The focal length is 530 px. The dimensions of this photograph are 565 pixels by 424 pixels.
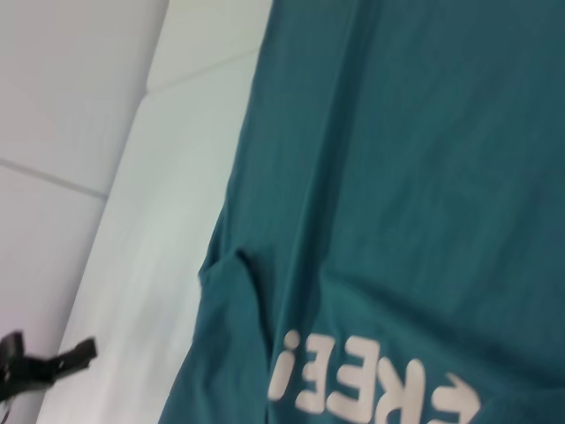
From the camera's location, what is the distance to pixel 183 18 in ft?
2.741

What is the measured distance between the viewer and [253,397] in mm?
433

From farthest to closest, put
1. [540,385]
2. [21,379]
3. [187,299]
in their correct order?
[187,299], [21,379], [540,385]

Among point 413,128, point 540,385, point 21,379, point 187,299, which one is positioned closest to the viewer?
point 540,385

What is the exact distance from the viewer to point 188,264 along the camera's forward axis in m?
0.597

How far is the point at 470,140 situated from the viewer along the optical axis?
1.141 feet

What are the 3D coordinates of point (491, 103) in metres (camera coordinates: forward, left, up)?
(0.345, -0.130, 0.071)

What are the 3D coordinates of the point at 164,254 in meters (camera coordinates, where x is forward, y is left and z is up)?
(0.650, 0.149, -0.049)

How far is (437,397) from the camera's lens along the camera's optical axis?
313 mm

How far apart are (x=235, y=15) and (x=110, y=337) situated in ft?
1.464

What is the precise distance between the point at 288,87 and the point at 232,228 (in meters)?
0.151

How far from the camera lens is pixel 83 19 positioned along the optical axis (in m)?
0.832

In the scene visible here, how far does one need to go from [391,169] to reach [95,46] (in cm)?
63.3

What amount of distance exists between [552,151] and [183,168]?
0.473m

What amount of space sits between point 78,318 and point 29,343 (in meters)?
0.090

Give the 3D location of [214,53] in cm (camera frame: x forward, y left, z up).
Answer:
(71.1, 9.7, 21.3)

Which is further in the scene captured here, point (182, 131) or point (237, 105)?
point (182, 131)

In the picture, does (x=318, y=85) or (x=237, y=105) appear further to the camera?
(x=237, y=105)

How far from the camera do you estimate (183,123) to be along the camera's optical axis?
724 mm

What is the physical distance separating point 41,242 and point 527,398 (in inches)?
29.11

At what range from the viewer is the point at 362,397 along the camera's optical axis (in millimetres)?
353

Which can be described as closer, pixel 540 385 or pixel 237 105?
pixel 540 385

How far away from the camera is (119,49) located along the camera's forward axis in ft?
2.853
